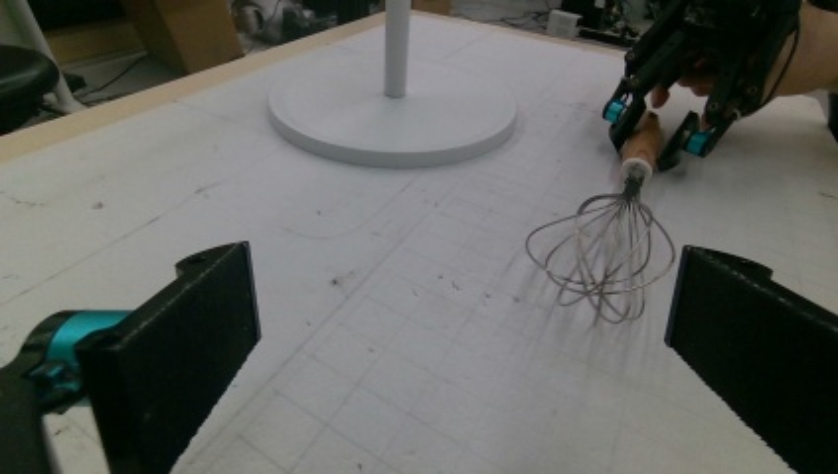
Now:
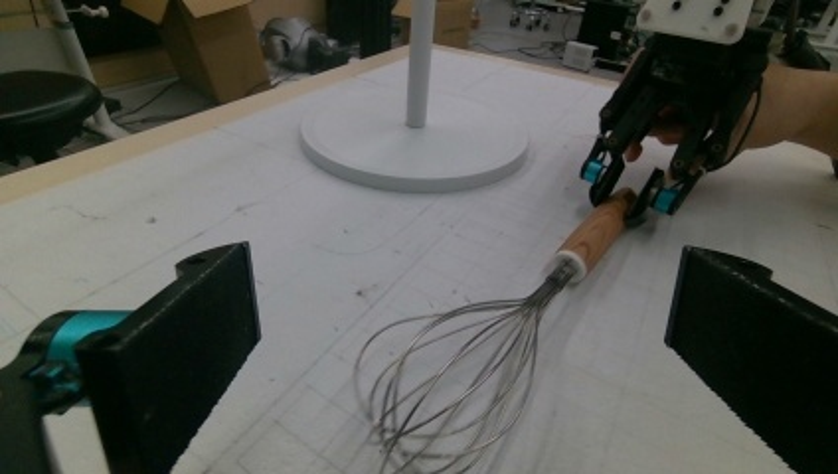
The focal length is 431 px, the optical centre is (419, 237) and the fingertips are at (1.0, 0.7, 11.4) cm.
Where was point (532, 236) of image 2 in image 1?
[524, 212]
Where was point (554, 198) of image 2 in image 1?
[546, 171]
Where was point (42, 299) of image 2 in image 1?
out of view
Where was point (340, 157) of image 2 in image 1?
[313, 130]
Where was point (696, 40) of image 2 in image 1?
out of view
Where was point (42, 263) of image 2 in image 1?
out of view
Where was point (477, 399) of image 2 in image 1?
[469, 401]
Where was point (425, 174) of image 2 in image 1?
[406, 148]
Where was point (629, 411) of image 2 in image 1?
[637, 407]
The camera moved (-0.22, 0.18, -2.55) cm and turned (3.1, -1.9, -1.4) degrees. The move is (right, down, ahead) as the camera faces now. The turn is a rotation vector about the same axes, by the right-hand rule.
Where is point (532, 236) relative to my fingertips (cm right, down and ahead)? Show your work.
In image 1: (524, 212)
Lens distortion: small
Without the rotation = (524, 212) rotated by (-3.1, 1.9, 1.4) degrees = (539, 238)
Shift in x = 539 - 532 = 7 px, too small to triangulate
Depth ≈ 28.9 cm
Right of the camera = (x - centre x) × depth / focal length = (532 - 419) × 28.9 / 431 = 7.6 cm
Down from the camera = (y - centre y) × depth / focal length = (236 - 237) × 28.9 / 431 = -0.1 cm
Offset = (right, down, depth) - fingertips = (7.6, -0.1, 28.9) - (1.0, 0.7, 11.4) = (6.6, -0.8, 17.5) cm
Is that point where the fingertips would close? no
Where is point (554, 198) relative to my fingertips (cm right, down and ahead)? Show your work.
In image 1: (546, 171)
Lens distortion: small
Without the rotation = (546, 171) rotated by (-3.1, 1.9, 1.4) degrees = (562, 197)
Shift in x = 562 - 554 = 8 px, too small to triangulate
Depth ≈ 33.0 cm
Right of the camera = (x - centre x) × depth / focal length = (554 - 419) × 33.0 / 431 = 10.3 cm
Down from the camera = (y - centre y) × depth / focal length = (198 - 237) × 33.0 / 431 = -3.0 cm
Offset = (right, down, depth) - fingertips = (10.3, -3.0, 33.0) - (1.0, 0.7, 11.4) = (9.3, -3.7, 21.6) cm
Is that point where the fingertips would close? no
